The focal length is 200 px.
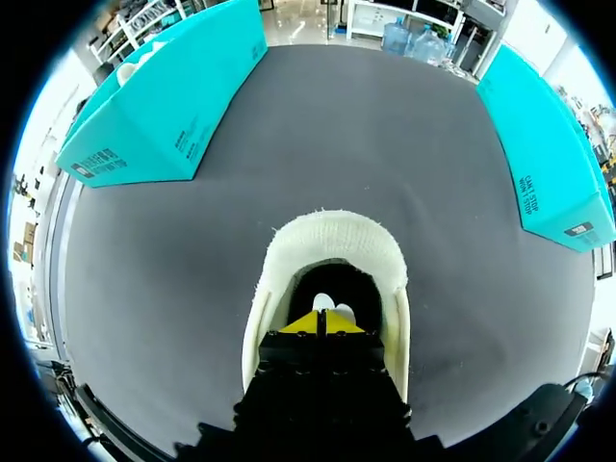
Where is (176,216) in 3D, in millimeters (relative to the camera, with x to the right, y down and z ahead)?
(-159, -23, 177)

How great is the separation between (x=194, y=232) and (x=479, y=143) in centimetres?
36.8

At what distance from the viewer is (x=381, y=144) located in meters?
0.191

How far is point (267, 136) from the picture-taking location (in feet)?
0.640

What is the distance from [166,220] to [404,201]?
0.822 ft

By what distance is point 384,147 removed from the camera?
190 millimetres

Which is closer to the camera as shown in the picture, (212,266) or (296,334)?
(296,334)

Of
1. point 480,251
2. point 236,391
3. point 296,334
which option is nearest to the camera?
point 296,334

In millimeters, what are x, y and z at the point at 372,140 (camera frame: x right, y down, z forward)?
(51, -102, 192)

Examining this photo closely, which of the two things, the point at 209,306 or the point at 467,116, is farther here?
the point at 467,116

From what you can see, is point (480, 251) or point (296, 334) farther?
point (480, 251)

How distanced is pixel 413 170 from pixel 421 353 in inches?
6.97

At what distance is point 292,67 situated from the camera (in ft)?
0.751

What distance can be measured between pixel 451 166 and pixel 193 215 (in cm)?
28.5

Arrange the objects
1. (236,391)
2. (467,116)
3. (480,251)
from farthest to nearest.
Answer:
1. (467,116)
2. (480,251)
3. (236,391)

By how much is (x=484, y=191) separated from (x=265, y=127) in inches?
10.53

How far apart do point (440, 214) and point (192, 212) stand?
24.9cm

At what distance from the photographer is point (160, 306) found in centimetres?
15.5

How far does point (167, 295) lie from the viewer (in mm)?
158

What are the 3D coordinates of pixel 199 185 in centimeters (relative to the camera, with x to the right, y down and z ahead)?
(-13.3, -5.6, 18.4)

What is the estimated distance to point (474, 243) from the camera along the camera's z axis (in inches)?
6.58

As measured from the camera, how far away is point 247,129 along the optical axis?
0.199m

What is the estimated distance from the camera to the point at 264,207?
0.579 feet
